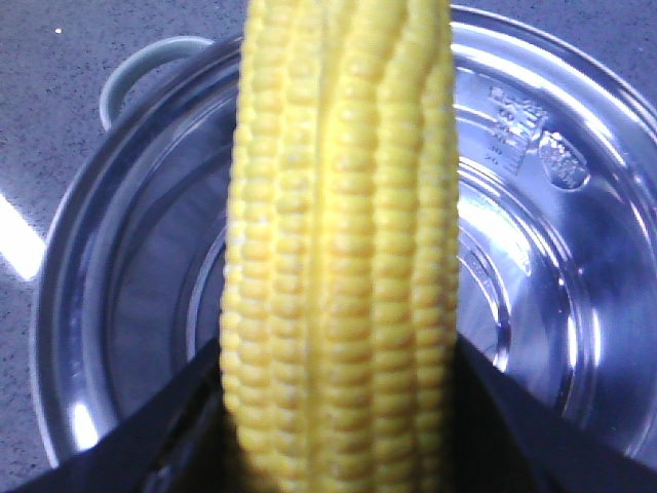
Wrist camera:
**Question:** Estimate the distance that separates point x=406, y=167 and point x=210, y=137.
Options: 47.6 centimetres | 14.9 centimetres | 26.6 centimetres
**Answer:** 14.9 centimetres

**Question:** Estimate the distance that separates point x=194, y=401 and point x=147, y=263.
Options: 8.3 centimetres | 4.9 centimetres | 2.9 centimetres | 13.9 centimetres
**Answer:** 13.9 centimetres

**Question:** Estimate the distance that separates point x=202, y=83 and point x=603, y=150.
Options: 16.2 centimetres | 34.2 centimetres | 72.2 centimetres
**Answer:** 16.2 centimetres

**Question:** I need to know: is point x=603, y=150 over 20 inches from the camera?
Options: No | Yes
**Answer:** No

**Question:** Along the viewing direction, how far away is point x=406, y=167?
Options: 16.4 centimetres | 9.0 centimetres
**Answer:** 9.0 centimetres

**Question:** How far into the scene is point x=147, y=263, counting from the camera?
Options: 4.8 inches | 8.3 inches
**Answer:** 8.3 inches

